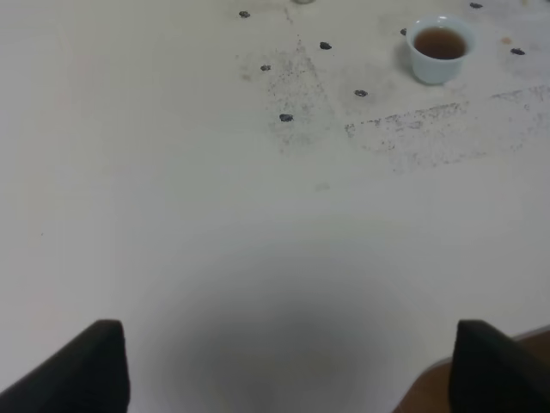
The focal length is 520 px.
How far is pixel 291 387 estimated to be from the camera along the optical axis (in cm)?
31.5

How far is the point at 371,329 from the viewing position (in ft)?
1.09

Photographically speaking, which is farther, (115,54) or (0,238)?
(115,54)

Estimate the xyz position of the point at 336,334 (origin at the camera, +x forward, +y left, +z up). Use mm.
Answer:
(332, -36, -79)

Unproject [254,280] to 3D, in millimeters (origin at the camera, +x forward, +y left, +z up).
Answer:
(353, 17, -48)

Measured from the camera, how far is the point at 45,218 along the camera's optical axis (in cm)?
38.3

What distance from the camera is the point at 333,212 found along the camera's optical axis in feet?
1.25

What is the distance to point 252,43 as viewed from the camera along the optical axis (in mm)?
484

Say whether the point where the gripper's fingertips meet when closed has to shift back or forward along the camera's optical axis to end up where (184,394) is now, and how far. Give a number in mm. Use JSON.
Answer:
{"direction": "forward", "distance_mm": 190}

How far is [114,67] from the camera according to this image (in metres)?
0.47

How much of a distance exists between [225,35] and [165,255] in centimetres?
23.4

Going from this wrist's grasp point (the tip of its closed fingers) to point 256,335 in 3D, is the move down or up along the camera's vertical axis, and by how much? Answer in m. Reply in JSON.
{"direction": "down", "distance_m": 0.050}

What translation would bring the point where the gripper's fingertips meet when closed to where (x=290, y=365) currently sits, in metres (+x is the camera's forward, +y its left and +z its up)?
(0.198, -0.003, -0.065)

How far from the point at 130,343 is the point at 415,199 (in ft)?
0.73

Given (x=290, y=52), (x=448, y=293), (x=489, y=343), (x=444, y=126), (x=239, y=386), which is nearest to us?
(x=489, y=343)

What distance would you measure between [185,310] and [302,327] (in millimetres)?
77

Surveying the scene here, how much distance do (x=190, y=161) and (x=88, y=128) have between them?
0.09m

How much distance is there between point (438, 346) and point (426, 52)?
247mm

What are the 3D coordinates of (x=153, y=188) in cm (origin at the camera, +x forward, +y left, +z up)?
(39.7, 9.6, 1.7)

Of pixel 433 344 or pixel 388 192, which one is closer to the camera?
pixel 433 344

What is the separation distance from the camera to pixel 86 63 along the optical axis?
0.47m

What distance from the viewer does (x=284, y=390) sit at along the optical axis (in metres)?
0.31

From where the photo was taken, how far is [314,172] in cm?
40.1

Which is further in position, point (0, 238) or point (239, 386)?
point (0, 238)

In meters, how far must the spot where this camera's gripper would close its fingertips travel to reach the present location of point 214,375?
0.21

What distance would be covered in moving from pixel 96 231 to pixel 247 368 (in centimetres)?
14.9

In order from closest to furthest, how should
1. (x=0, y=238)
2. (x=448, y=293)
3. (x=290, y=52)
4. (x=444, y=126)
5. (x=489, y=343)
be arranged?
(x=489, y=343) < (x=448, y=293) < (x=0, y=238) < (x=444, y=126) < (x=290, y=52)
